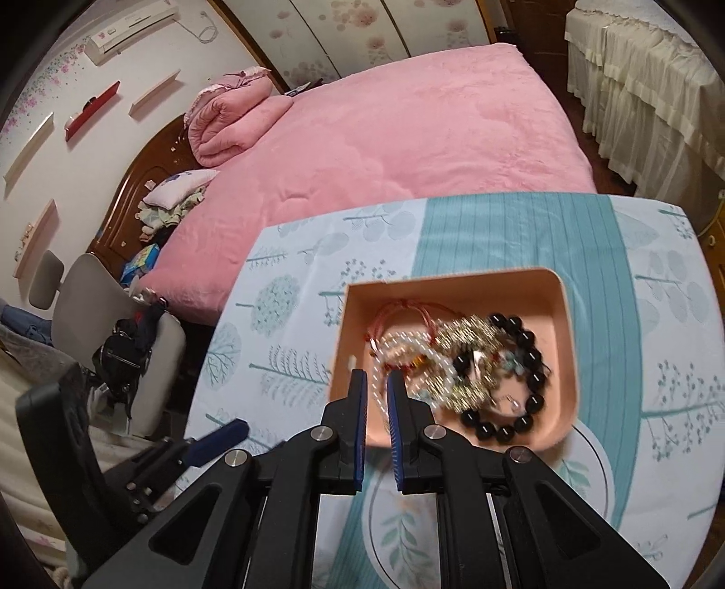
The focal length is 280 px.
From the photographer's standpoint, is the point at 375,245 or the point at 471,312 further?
the point at 375,245

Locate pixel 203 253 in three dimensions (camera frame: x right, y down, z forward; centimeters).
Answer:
(-61.1, -21.1, 84.0)

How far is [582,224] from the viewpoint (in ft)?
0.727

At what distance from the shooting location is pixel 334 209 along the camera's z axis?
60.8 centimetres

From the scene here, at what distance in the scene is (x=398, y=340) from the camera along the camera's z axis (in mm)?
250

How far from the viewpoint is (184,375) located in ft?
3.278

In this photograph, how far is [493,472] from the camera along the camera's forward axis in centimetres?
6.4

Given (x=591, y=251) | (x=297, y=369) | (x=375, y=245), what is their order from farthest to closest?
(x=375, y=245)
(x=297, y=369)
(x=591, y=251)

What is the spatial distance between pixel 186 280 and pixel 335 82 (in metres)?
1.593

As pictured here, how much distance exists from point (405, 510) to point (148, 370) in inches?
42.76

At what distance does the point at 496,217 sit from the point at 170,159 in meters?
1.994

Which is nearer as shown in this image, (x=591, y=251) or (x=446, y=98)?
(x=591, y=251)

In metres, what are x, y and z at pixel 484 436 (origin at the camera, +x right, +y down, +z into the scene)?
(0.079, 0.089, 0.175)

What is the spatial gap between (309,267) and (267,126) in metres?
1.587

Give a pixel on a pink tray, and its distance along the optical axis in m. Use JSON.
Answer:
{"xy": [453, 282], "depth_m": 0.211}

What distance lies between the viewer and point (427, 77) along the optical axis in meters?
0.866

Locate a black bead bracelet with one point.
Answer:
(537, 376)

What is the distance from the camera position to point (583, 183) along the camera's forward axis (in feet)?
1.219

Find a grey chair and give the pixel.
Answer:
(91, 308)

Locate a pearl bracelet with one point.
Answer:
[408,338]

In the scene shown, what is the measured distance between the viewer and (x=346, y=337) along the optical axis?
0.232m
